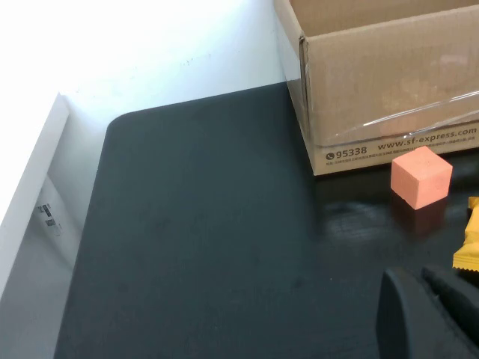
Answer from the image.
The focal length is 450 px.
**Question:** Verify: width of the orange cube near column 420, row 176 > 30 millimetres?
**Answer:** yes

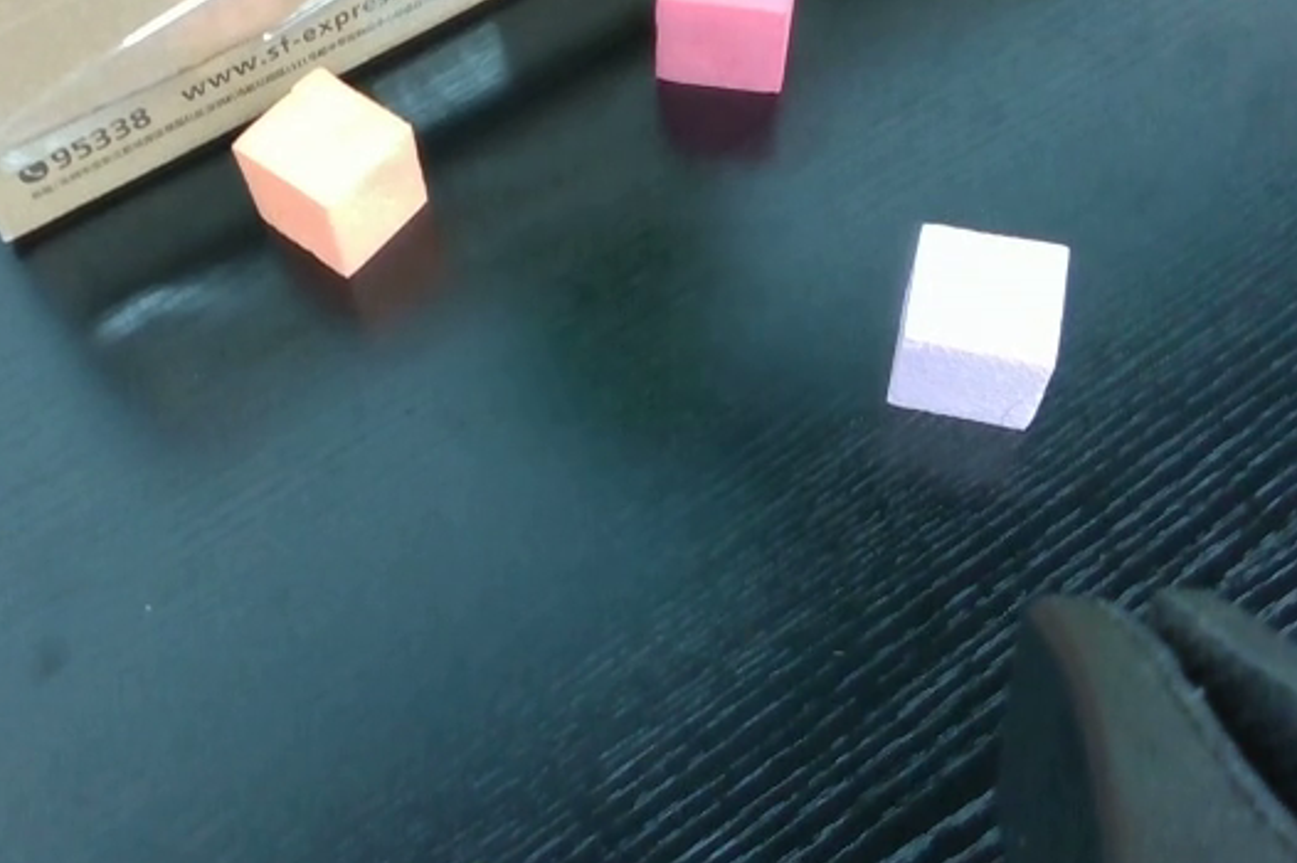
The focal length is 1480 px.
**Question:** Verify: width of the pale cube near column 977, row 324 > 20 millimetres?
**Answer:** yes

